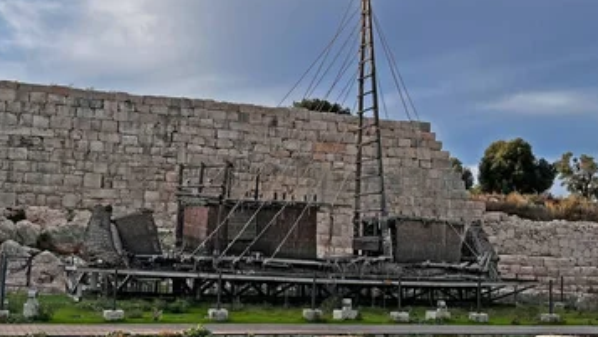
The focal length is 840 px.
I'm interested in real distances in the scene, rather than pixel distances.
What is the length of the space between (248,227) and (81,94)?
7418 millimetres

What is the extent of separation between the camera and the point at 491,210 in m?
28.2

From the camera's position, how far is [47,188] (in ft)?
73.5

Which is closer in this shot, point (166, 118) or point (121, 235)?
point (121, 235)

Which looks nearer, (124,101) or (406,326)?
(406,326)

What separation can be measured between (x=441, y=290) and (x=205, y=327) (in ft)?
29.4

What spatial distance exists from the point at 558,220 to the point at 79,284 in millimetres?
17324

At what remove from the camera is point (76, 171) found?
2274 cm

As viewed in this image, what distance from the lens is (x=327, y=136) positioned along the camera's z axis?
2538 cm

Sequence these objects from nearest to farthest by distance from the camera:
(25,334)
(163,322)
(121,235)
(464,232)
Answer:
(25,334) < (163,322) < (121,235) < (464,232)

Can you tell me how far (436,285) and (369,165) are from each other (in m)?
7.03

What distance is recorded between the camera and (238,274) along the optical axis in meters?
17.1

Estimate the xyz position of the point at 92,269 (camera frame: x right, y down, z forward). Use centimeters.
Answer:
(-402, 196, 1625)

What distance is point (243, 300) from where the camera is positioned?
59.9 ft

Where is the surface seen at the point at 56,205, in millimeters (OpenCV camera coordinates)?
(-6533, 991, 22382)

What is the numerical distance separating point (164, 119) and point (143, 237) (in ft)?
20.8

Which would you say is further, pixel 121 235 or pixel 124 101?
pixel 124 101

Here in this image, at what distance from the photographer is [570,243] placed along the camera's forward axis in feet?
90.8

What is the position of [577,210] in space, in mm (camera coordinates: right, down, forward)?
(9822, 1481, 29808)

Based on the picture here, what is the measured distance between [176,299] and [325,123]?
9501 millimetres

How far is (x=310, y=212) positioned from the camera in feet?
63.7

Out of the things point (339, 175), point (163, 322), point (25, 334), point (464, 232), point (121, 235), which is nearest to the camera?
point (25, 334)

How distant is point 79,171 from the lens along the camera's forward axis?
22.8 metres
